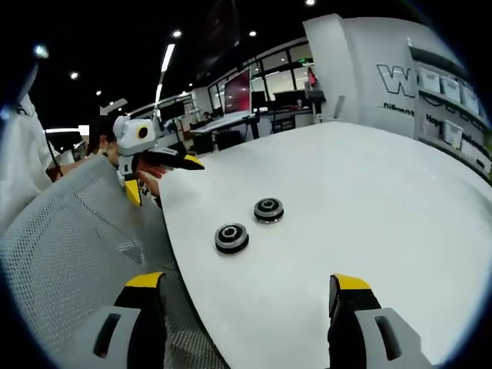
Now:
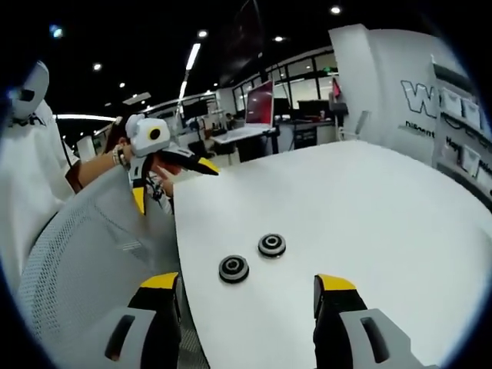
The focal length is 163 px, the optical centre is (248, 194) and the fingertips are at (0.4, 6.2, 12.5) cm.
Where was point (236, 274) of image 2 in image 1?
[234, 241]
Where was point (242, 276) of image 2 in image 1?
[241, 243]
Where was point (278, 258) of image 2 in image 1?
[276, 222]
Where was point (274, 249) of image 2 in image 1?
[271, 212]
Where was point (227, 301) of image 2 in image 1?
[227, 274]
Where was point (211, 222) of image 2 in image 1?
[200, 202]
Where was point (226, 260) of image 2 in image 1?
[222, 229]
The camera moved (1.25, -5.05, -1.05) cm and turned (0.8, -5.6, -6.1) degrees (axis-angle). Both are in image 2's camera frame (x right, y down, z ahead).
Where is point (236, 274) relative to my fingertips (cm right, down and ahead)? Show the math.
In image 1: (234, 241)
Lens distortion: too large to triangulate
Depth: about 20.3 cm
Right of the camera: about -1.6 cm
Down from the camera: about 10.9 cm
Offset = (right, down, depth) - fingertips = (-1.6, 10.9, 20.3) - (0.4, 6.2, 12.5) = (-2.0, 4.7, 7.8) cm
Would the fingertips close on that exact spot? no
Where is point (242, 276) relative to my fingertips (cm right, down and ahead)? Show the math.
In image 1: (241, 243)
Lens distortion: too large to triangulate
Depth: about 20.1 cm
Right of the camera: about -0.8 cm
Down from the camera: about 11.1 cm
Offset = (right, down, depth) - fingertips = (-0.8, 11.1, 20.1) - (0.4, 6.2, 12.5) = (-1.2, 4.9, 7.6) cm
Would the fingertips close on that exact spot? no
